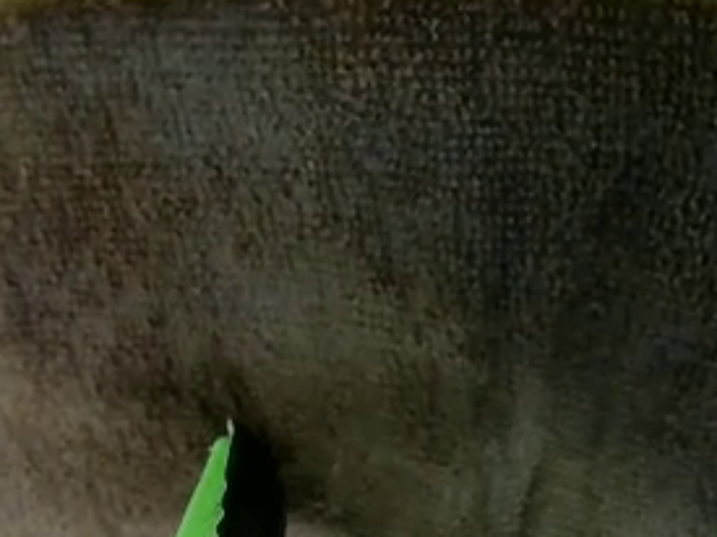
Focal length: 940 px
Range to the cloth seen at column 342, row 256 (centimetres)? 12.9 cm
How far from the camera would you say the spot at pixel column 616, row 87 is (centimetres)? 10.7 cm
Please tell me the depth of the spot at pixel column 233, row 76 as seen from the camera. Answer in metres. 0.120 m
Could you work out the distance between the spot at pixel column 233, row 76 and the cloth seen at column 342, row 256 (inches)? 1.1 in
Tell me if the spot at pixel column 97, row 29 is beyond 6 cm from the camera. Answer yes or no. yes
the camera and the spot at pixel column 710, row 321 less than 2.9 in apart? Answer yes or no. no
